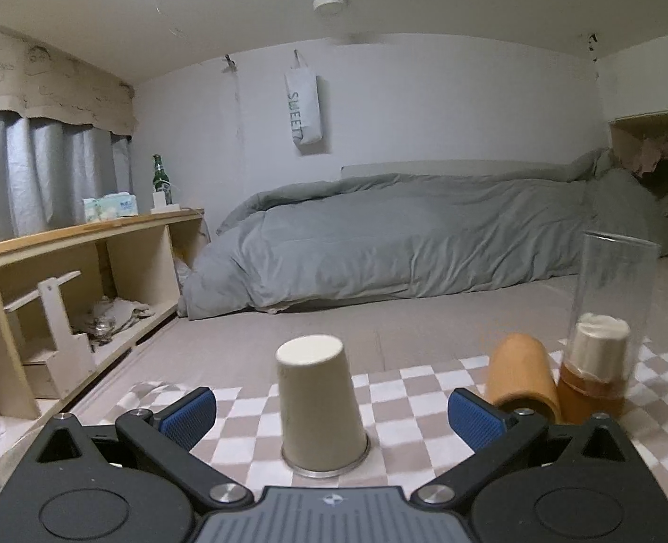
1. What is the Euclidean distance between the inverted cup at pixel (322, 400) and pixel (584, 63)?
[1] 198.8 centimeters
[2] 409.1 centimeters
1
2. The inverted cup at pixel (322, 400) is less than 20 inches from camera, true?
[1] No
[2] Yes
2
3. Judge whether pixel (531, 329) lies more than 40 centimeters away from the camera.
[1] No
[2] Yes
2
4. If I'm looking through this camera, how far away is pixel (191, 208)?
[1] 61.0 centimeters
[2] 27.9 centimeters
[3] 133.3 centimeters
3
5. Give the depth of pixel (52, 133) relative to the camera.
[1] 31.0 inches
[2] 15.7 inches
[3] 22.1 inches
1
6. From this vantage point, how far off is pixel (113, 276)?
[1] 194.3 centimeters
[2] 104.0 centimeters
2
